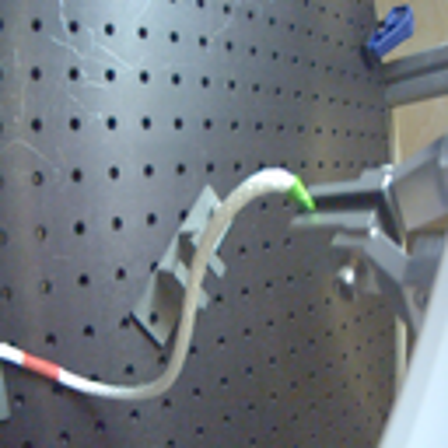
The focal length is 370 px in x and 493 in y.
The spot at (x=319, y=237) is 14.0 cm above the work surface.
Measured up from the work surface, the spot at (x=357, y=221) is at 15.8 cm.
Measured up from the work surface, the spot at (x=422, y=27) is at 1.7 cm.
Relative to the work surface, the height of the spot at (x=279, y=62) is 0.0 cm.
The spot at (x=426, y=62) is 5.3 cm above the work surface.
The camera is 22.5 cm above the work surface.
